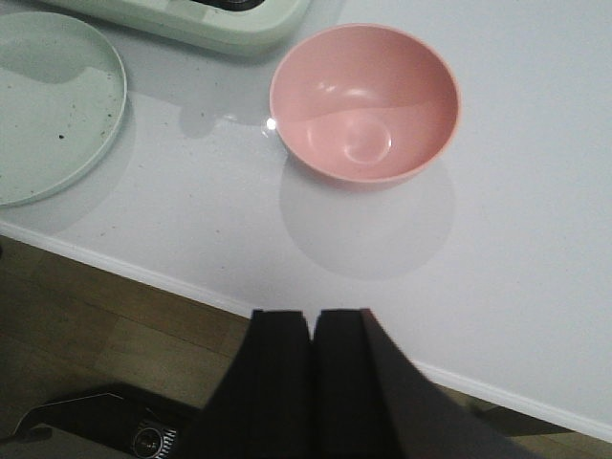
### the depth at the spot at <76, 294>?
1139 millimetres.

### what is distance of the spot at <164, 364> to the camera
1079 millimetres.

### How far is the spot at <456, 313> located from the spot at <164, 364>?
896 millimetres.

### Estimate, in the real 3D scene, the distance from the spot at <476, 189> to the spot at <510, 132>.
63 millimetres.

### What's the range from the camera to the spot at <476, 189>?
371 millimetres.

### Kindly provide the distance between the spot at <293, 307> and the spot at <76, 294>.
973 millimetres.

### Is the spot at <293, 307> out past 230 millimetres from the camera?
Yes.

